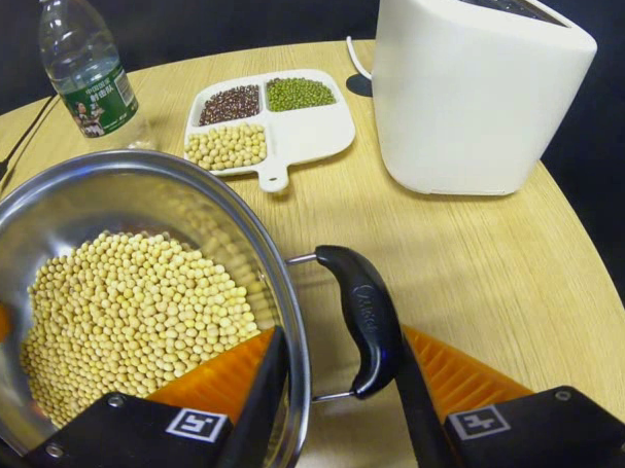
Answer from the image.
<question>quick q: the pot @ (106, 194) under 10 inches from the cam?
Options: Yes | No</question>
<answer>Yes</answer>
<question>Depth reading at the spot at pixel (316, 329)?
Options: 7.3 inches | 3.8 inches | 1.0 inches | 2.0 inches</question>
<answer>7.3 inches</answer>
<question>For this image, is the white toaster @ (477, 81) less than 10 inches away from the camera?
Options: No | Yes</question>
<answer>Yes</answer>
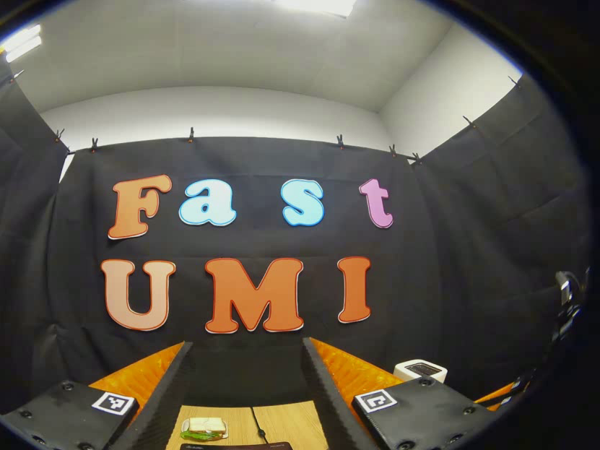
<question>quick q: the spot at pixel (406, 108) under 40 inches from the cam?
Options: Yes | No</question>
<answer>No</answer>
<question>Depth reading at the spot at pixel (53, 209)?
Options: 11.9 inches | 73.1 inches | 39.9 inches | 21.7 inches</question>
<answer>21.7 inches</answer>
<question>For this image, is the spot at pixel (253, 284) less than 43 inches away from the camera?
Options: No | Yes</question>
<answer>Yes</answer>
